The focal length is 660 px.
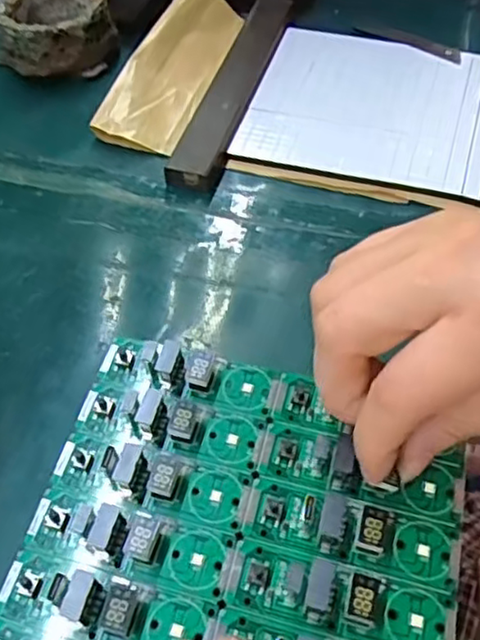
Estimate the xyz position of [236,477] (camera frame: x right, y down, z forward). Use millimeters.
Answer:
(-1, 54, 227)

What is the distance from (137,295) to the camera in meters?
0.38

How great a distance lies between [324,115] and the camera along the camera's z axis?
1.753 ft

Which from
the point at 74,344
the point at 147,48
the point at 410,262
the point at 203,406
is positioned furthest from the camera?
the point at 147,48

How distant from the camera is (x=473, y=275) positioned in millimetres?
179

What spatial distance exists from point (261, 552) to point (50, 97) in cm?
39.0

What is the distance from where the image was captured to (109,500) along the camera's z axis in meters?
0.22

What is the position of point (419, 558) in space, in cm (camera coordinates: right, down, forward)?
(5.7, 7.6, 21.1)

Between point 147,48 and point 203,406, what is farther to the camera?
point 147,48

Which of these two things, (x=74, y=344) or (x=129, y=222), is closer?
(x=74, y=344)

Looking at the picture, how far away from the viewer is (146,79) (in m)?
0.46

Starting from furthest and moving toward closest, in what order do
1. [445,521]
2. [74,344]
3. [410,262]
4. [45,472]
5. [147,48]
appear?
[147,48] → [74,344] → [45,472] → [445,521] → [410,262]

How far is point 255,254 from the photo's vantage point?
392 mm

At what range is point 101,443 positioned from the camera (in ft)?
0.77

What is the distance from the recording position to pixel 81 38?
46.9cm

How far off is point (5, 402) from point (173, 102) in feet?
0.81

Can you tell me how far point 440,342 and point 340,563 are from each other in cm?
7.9

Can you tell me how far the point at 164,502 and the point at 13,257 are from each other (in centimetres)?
22.8

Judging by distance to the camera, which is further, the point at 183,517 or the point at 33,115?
the point at 33,115

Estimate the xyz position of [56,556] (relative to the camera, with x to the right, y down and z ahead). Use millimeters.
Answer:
(-60, 77, 213)

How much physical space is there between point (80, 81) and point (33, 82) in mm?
36

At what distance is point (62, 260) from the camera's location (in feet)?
1.29

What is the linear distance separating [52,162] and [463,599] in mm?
366
